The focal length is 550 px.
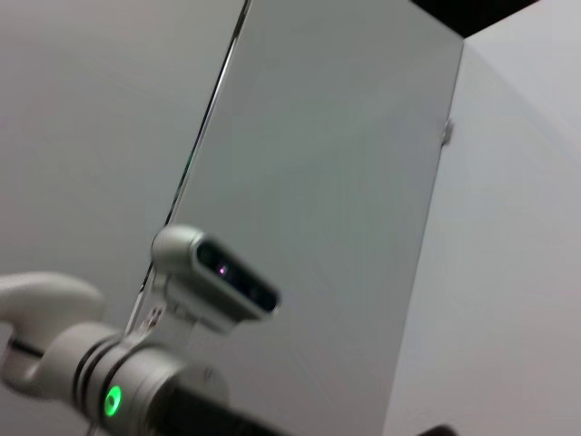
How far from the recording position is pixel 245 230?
730 millimetres

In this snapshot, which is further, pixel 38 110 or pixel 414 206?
pixel 414 206

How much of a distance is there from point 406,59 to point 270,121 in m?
0.264

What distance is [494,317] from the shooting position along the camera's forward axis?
2.354 ft

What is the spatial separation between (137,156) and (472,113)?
528 mm

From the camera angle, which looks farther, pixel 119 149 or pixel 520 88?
pixel 520 88

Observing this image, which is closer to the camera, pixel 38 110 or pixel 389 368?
pixel 38 110

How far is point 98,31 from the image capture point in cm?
67.0

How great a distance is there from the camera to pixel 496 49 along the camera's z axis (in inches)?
35.48

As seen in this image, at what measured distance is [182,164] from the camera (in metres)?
0.700

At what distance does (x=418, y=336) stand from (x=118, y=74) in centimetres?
54.1

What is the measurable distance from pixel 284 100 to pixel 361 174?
0.520ft

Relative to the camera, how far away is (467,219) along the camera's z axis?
2.646ft

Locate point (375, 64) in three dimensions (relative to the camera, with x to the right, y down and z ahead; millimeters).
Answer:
(119, -234, 837)

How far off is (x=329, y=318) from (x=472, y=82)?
46.1cm

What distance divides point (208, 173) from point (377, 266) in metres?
0.287

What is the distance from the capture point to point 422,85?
2.886 ft

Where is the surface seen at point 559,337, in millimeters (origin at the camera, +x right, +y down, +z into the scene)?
(303, 136, 640)

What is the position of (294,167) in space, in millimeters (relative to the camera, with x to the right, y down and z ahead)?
(-3, -72, 763)

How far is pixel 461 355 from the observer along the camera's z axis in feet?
2.406

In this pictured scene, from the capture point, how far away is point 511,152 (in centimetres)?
79.0
